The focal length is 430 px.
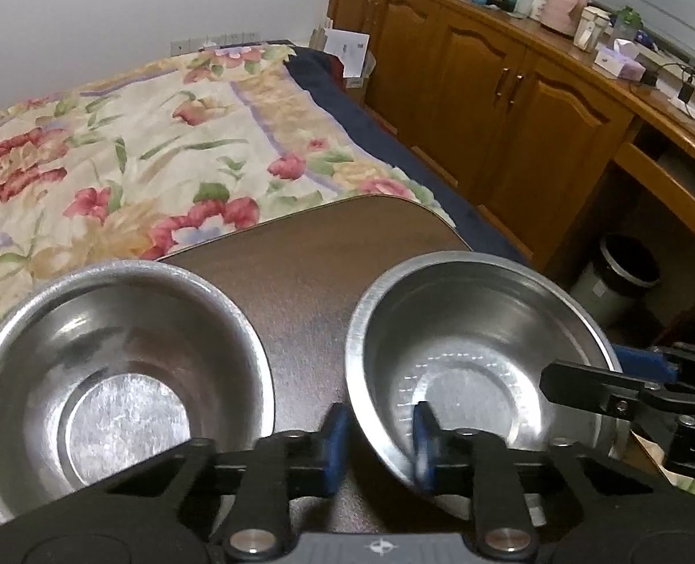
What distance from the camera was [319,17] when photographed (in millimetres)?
1810

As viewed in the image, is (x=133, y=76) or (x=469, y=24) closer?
(x=133, y=76)

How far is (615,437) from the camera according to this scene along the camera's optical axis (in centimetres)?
15.2

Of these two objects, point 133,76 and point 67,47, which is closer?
point 133,76

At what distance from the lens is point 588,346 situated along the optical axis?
0.602ft

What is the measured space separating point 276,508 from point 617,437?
0.155 meters

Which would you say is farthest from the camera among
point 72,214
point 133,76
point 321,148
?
point 133,76

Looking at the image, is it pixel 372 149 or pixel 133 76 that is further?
pixel 133 76

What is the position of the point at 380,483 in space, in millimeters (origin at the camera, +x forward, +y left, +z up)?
(170, -13, -85)

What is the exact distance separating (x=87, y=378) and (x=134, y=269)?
54mm

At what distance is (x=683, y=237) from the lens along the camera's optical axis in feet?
3.535

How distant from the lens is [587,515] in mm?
57

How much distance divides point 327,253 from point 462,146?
4.136 ft

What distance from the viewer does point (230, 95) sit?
0.931 m

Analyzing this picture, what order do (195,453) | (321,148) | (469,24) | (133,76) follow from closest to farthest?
(195,453)
(321,148)
(133,76)
(469,24)

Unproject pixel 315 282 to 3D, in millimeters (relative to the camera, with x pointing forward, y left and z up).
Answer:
(237, 18, 0)

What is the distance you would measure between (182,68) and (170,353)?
1.072 m

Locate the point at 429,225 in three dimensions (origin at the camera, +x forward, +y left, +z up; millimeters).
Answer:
(285, -54, 38)

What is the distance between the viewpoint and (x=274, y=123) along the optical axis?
0.866 meters

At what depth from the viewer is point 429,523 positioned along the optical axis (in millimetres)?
159

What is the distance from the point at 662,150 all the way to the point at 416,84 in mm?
893

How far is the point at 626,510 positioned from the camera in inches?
2.21

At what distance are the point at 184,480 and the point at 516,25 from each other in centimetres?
139.0
